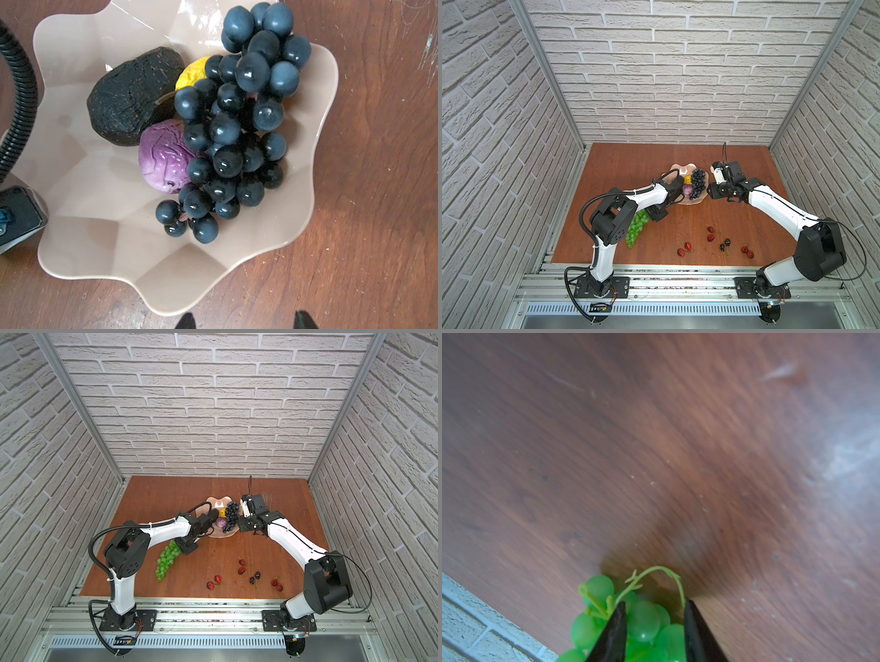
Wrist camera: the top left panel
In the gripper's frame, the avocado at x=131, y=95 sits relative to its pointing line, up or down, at 2.3 inches up.
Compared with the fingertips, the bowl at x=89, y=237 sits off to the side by 4.8 inches left.
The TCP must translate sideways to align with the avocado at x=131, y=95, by 3.3 inches left.
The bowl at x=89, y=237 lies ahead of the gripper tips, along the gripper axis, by 4.0 inches.
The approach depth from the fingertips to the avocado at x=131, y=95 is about 5.5 inches.
